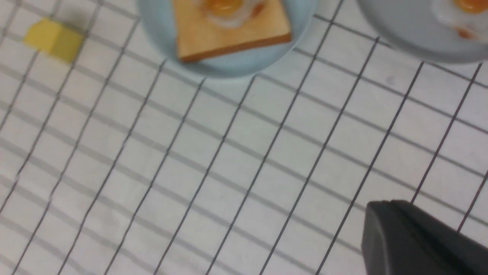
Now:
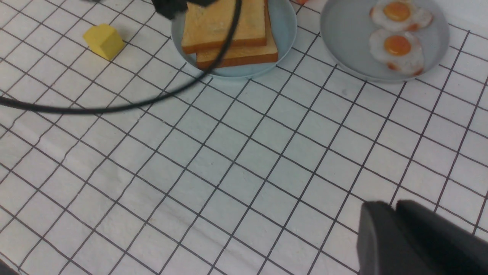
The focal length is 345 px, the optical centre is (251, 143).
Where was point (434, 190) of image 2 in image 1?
out of view
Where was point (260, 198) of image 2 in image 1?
[285, 238]
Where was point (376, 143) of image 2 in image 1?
[437, 156]
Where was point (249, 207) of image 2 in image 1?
[272, 250]
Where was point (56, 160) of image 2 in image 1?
[41, 203]
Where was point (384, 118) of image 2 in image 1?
[450, 117]
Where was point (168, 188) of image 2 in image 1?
[174, 230]
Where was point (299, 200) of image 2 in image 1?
[335, 239]
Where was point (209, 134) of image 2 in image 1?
[212, 159]
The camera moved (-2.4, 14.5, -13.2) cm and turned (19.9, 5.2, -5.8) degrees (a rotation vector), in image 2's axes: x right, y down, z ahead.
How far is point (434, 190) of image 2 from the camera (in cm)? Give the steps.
Match in image 1: out of view, so can't triangulate
Estimated depth ≈ 42.8 cm
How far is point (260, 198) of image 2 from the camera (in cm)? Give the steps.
Match in image 1: (285, 238)
Lens distortion: small
Corrected for the turn = (285, 238) rotated by (-19.9, -5.2, 5.8) degrees = (238, 388)
Disparity in y = 388 − 198 = 190 px
Pixels from centre = 388 − 143 = 245 px
Depth = (focal length × move down − pixels from centre × move ahead) / disparity = (345 × 14.5 − 245 × (-13.2)) / 190 = (5002.5 − (-3234)) / 190 = 8236.5 / 190 = 43.4 cm
